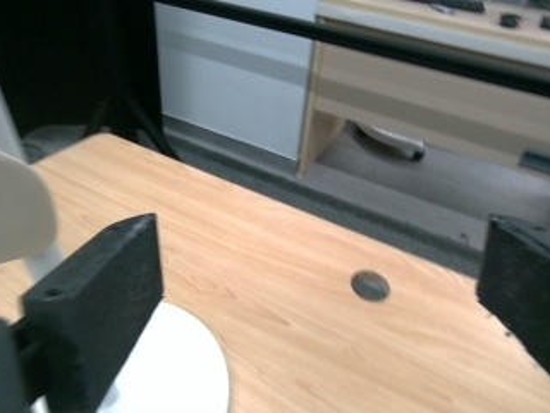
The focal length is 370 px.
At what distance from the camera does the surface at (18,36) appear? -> around 139 cm
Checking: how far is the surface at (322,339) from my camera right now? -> around 40 cm
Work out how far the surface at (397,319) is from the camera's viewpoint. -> around 43 cm
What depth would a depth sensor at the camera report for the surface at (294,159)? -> around 167 cm
